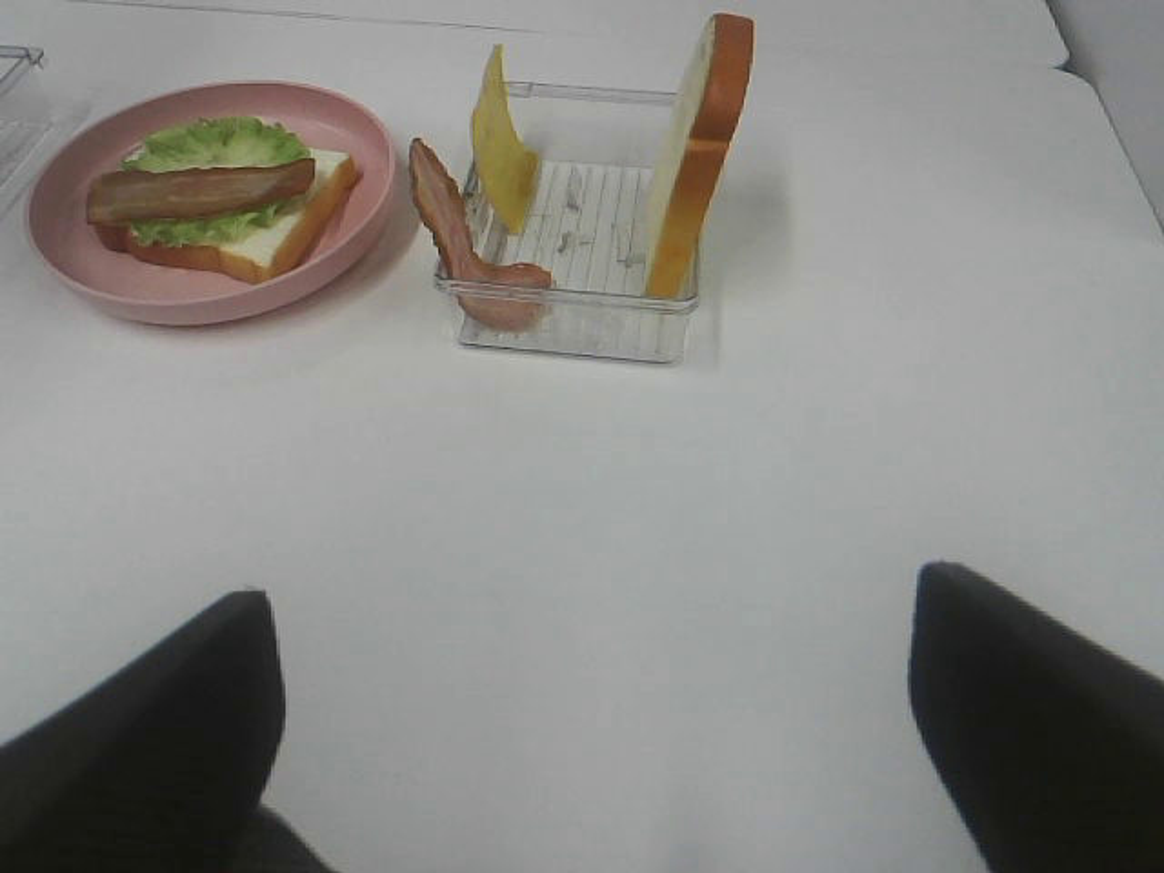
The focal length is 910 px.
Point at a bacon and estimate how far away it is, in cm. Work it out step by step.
Location: (128, 195)
Edges: (88, 200), (309, 182)
Span in pixels = sqrt((309 - 88)^2 + (200 - 182)^2) = 222 px
Physical span ≈ 12.2 cm
Depth = focal length * physical span / span in pixels = 910 * 12.2 / 222 = 50.0 cm
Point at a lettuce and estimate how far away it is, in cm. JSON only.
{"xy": [240, 140], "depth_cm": 55.7}
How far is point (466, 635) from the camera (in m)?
0.377
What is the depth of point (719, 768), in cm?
34.3
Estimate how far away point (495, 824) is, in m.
0.330
